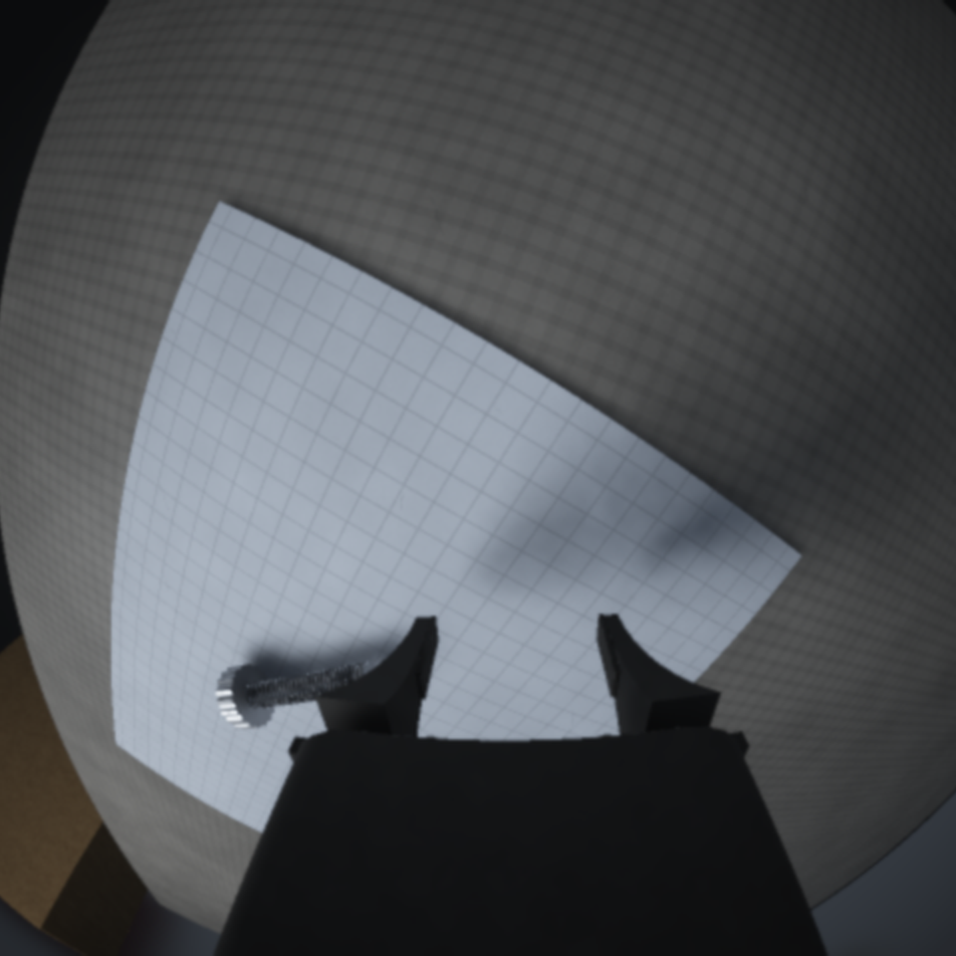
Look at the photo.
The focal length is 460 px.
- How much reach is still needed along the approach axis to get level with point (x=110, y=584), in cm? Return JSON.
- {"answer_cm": 2.3}
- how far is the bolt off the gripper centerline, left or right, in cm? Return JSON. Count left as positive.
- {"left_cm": 11.0}
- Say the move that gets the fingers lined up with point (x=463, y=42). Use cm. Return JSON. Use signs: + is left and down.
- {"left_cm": 1.8, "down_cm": -19.2}
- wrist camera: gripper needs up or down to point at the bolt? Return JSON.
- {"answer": "down"}
